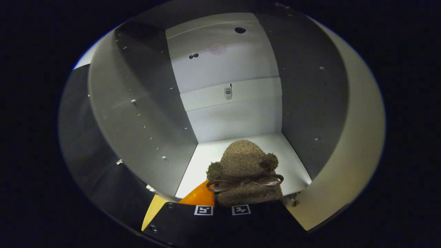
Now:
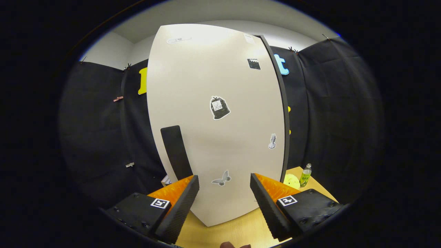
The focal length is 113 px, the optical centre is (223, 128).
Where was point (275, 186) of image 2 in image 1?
moved
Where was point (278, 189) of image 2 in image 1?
moved
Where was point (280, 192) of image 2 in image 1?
moved
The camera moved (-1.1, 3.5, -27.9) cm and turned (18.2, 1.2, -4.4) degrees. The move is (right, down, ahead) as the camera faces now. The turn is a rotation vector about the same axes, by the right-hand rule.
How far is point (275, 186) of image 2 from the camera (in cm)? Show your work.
Match in image 1: it moved, so can't triangulate
Depth ≈ 9.7 cm
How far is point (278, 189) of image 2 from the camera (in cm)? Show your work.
Match in image 1: it moved, so can't triangulate
Depth ≈ 9.0 cm
